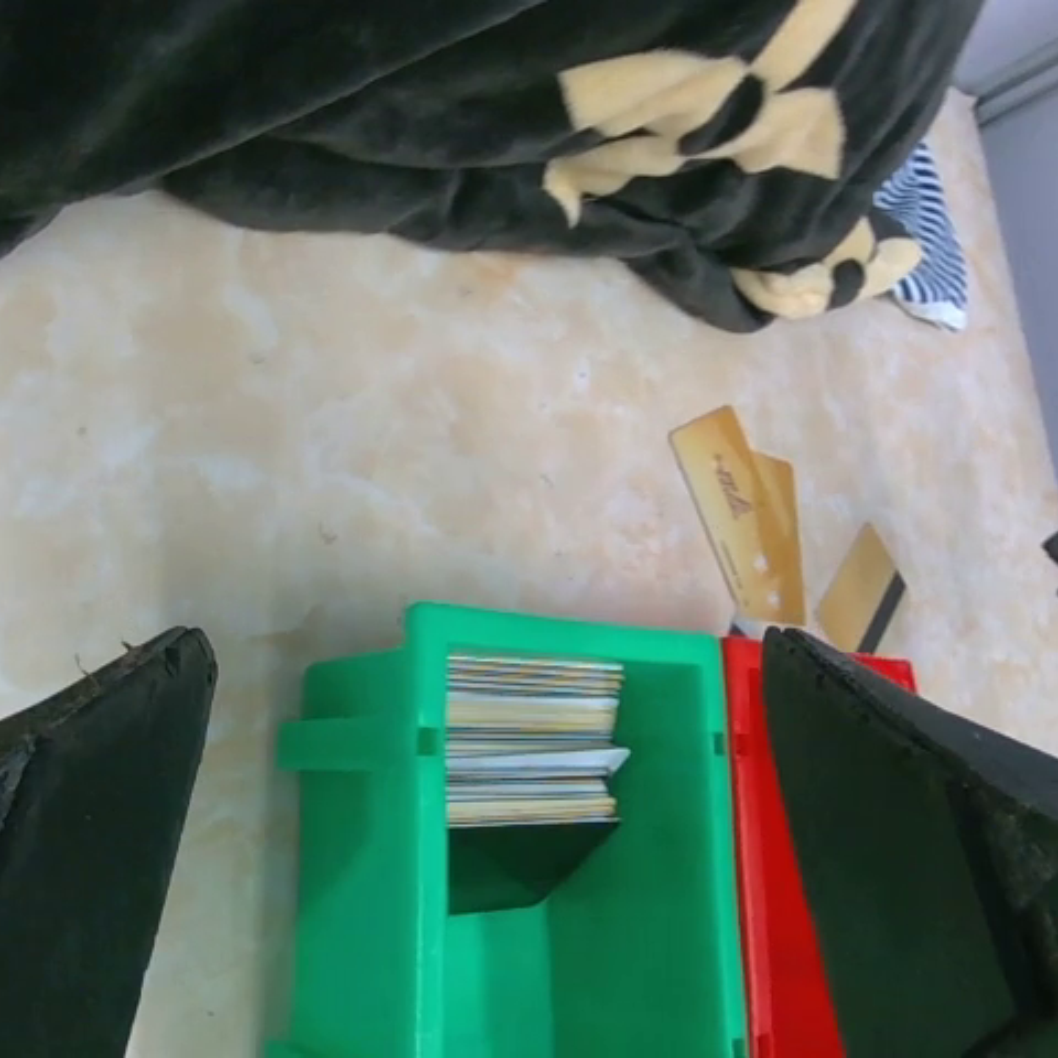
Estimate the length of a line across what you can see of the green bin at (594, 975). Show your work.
Real span ≈ 13.0 cm
Opposite edges: (300, 830), (730, 830)
Apparent span = 730 - 300 = 430 px
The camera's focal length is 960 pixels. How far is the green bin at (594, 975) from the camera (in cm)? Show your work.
Distance from the camera = focal length × real span / apparent span = 960 × 13.0 / 430 = 29.0 cm
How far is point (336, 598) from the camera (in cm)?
31.6
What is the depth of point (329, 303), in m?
0.338
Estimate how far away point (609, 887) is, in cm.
31.8
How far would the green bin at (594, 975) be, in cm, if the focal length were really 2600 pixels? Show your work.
Distance from the camera = focal length × real span / apparent span = 2600 × 13.0 / 430 = 78.6 cm
